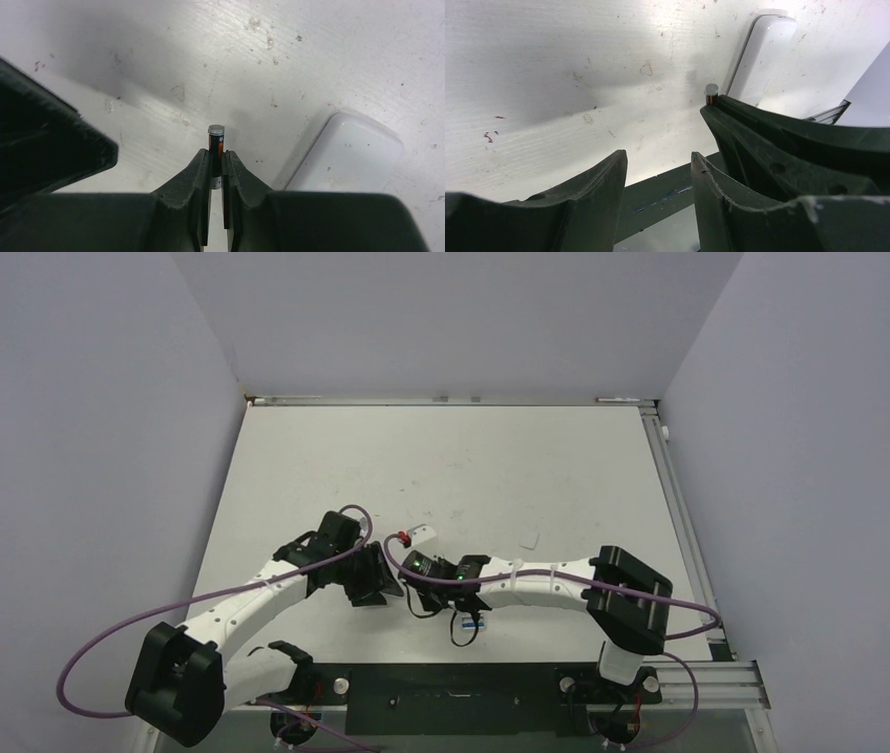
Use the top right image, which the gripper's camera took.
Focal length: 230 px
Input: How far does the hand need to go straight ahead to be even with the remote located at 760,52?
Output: 4.5 in
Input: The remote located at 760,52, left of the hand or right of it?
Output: right
